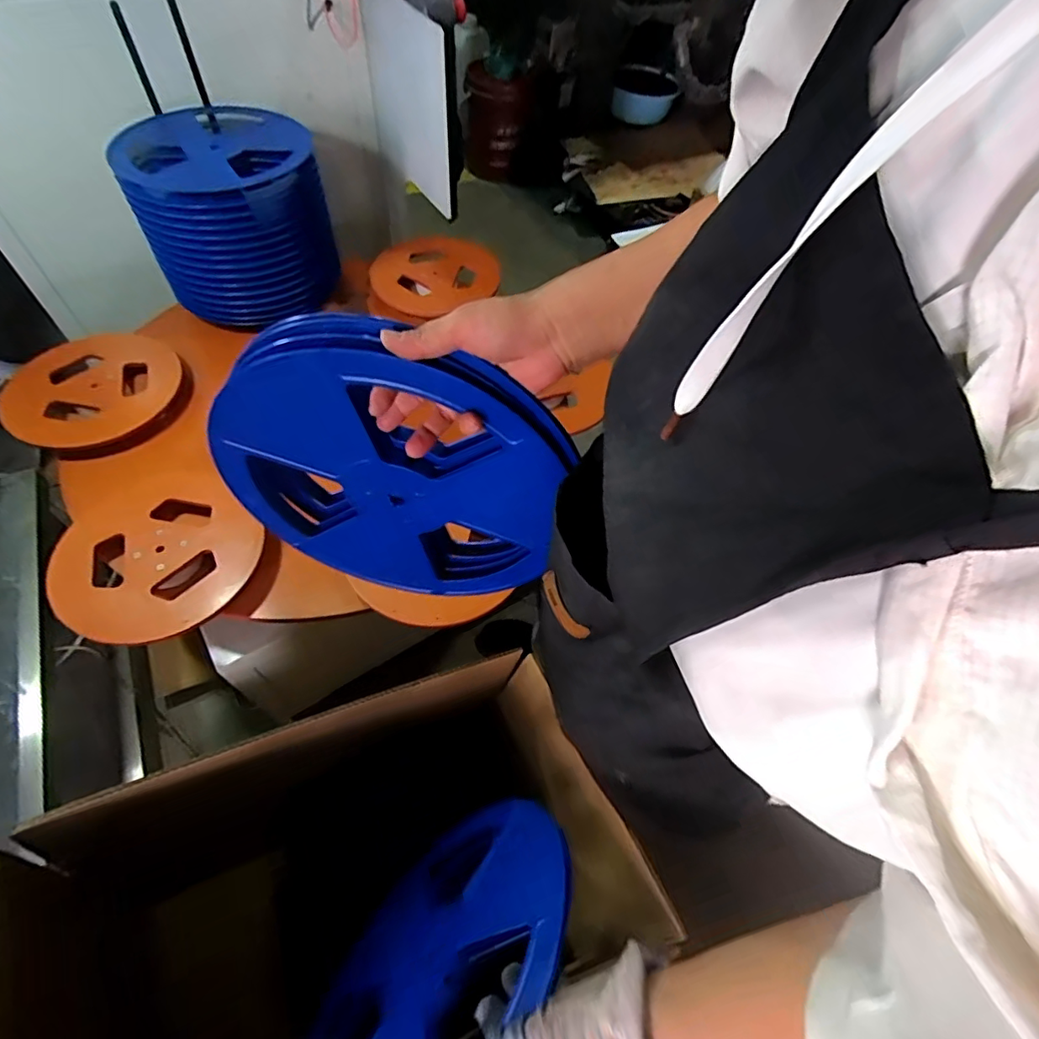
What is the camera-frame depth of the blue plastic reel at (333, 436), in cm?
49.6
